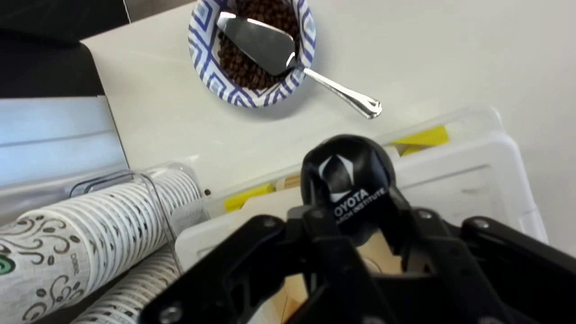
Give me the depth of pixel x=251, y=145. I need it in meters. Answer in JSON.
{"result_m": 0.440}
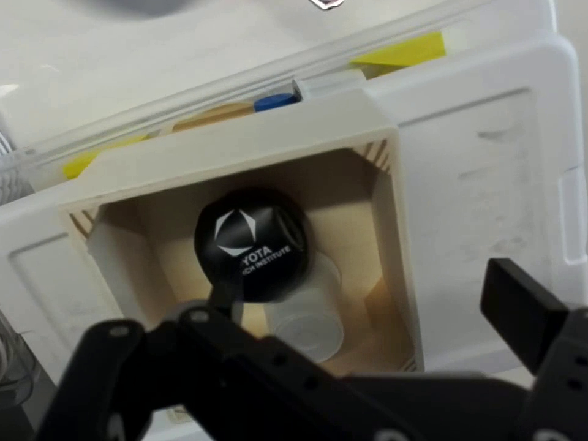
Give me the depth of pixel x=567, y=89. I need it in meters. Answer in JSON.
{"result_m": 0.220}
